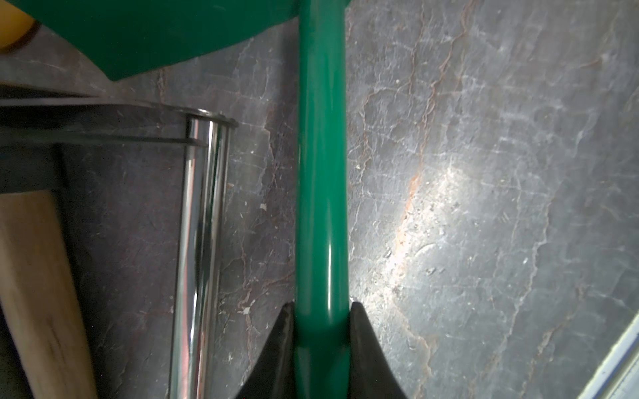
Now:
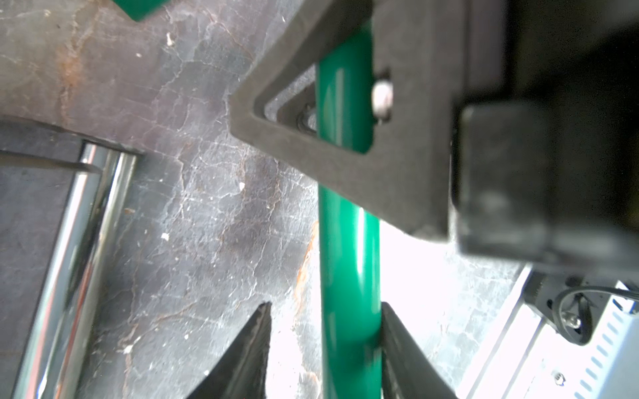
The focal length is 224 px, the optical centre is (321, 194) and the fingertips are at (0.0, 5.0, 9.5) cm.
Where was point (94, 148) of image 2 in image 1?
[196, 124]
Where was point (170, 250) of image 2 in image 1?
[269, 220]
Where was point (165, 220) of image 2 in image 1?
[261, 191]
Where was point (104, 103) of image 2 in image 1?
[193, 82]
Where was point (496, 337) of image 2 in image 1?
out of view
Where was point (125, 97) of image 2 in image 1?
[209, 72]
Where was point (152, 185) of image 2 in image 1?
[245, 157]
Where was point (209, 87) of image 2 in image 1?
[284, 45]
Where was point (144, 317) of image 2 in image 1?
[256, 282]
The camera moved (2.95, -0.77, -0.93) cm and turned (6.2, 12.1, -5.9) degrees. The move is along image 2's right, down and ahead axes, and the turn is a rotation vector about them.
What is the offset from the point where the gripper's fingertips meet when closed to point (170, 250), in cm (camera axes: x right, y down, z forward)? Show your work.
Same point in image 1: (269, 220)
Lens distortion: small
Without the rotation = (269, 220) rotated by (-6.2, -12.1, 5.9) degrees = (210, 239)
Disparity in x = 210 − 170 = 40 px
Pixels from centre = 210 − 321 = -111 px
Depth = (focal length × move right − pixels from centre × move ahead) ÷ disparity = (224 × 2.95 − (-111) × (-0.93)) ÷ 40 = (660.8 − 103.23) ÷ 40 = 557.57 ÷ 40 = 13.9 cm
Right of the camera ≈ -9.4 cm
Down from the camera ≈ 3.3 cm
Offset = (right, down, depth) − fingertips = (-9.4, 3.3, 13.9) − (0.0, 5.0, 9.5) = (-9.4, -1.7, 4.4) cm
Is that point where the fingertips would close? no
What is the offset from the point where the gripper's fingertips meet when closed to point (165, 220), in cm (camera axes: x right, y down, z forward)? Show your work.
Same point in image 1: (261, 191)
Lens distortion: small
Without the rotation = (261, 191) rotated by (-6.2, -12.1, 5.9) degrees = (206, 207)
Disparity in x = 206 − 165 = 41 px
Pixels from centre = 206 − 321 = -115 px
Depth = (focal length × move right − pixels from centre × move ahead) ÷ disparity = (224 × 2.95 − (-115) × (-0.93)) ÷ 41 = (660.8 − 106.95) ÷ 41 = 553.85 ÷ 41 = 13.5 cm
Right of the camera = (x − centre x) × depth ÷ focal length = (165 − 321) × 13.5 ÷ 224 = -9.4 cm
Down from the camera = (y − centre y) × depth ÷ focal length = (220 − 194) × 13.5 ÷ 224 = 1.6 cm
Offset = (right, down, depth) − fingertips = (-9.4, 1.6, 13.5) − (0.0, 5.0, 9.5) = (-9.4, -3.4, 4.0) cm
Is that point where the fingertips would close? no
